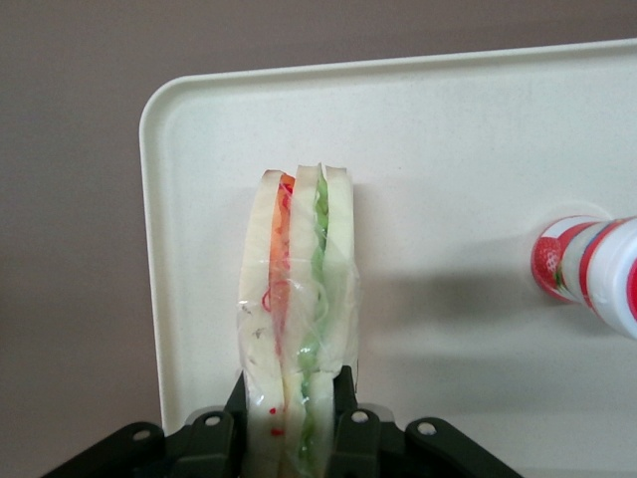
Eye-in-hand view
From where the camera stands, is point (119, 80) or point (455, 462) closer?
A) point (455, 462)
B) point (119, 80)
A)
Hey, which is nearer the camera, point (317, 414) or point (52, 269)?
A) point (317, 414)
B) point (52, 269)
A)
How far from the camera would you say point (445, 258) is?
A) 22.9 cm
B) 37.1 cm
A)
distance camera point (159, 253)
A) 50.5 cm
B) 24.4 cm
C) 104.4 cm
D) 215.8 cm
B)
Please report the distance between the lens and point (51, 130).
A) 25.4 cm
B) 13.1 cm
A)
